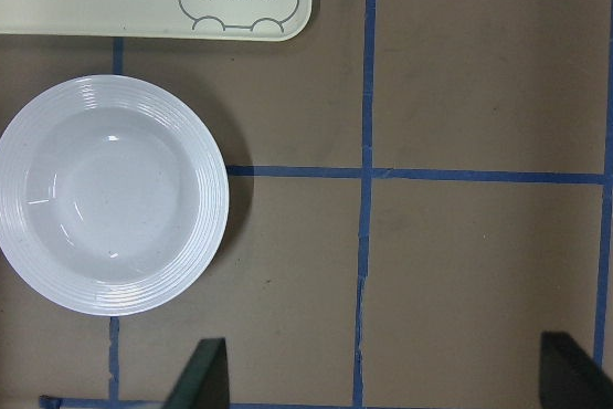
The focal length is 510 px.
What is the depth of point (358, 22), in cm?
49.3
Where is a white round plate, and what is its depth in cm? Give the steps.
Location: (111, 195)
Edges: (108, 75), (108, 315)
Apparent size = 315 - 75 = 240 px
Actual size ≈ 22.3 cm
Depth = focal length * actual size / apparent size = 510 * 22.3 / 240 = 47.4 cm
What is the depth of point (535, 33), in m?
0.494
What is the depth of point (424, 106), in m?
0.497
